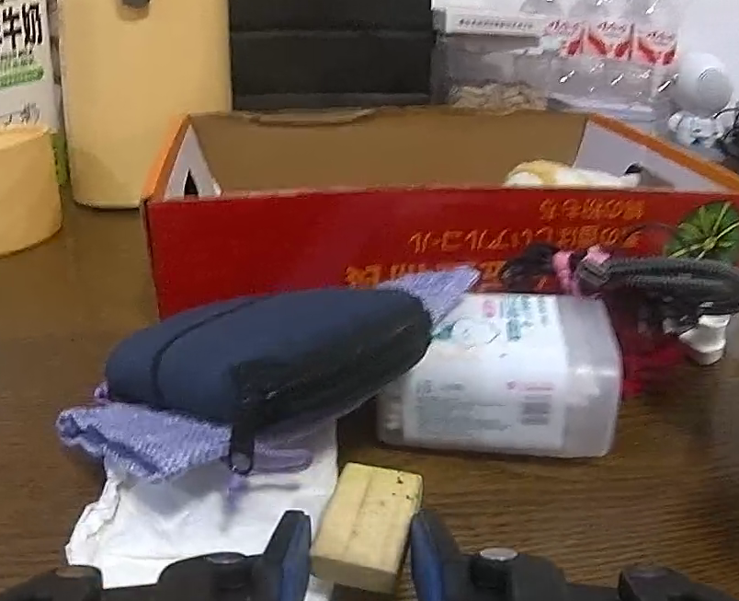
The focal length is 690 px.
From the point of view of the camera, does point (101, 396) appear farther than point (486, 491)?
Yes

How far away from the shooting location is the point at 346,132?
51.2 centimetres

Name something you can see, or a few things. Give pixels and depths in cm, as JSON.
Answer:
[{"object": "woven lilac cloth", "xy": [147, 438], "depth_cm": 18.8}, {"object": "crumpled white tissue", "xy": [193, 525], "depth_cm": 18.4}, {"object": "pale yellow block", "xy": [369, 525], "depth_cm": 15.3}, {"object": "soft navy zip pouch", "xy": [267, 351], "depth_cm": 18.0}, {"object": "frosted plastic tub", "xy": [505, 378], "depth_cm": 22.3}, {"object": "red cardboard box", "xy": [450, 245], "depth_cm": 31.7}]

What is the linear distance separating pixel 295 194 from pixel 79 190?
30.5 centimetres

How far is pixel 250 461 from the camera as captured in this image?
175mm

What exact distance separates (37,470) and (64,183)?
0.425 m

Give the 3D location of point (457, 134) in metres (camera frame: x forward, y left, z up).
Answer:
(0.527, -0.069, 0.130)

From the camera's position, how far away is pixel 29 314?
35.0 cm

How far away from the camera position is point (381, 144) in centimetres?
52.1

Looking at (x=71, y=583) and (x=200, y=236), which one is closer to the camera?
(x=71, y=583)

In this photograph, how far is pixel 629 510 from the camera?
0.217 metres

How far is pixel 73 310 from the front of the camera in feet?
1.159

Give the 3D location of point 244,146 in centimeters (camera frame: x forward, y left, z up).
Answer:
(50.3, 9.3, 11.6)

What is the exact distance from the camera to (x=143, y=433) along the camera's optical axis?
0.193 metres

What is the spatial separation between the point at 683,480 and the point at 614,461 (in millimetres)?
28

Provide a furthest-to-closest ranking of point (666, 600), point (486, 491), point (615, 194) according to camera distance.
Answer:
1. point (615, 194)
2. point (486, 491)
3. point (666, 600)

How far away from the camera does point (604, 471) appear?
0.774 ft
